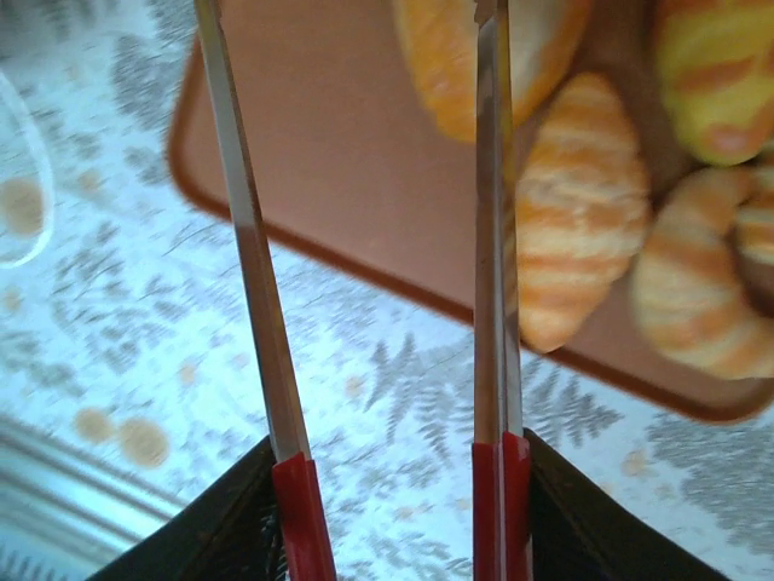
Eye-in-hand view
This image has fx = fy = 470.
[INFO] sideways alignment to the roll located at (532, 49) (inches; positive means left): -2.5
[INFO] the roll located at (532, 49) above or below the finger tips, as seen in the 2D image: above
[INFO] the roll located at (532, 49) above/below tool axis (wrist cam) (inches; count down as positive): -3.0
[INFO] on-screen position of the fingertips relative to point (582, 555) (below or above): above
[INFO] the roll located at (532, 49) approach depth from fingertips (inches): 6.6
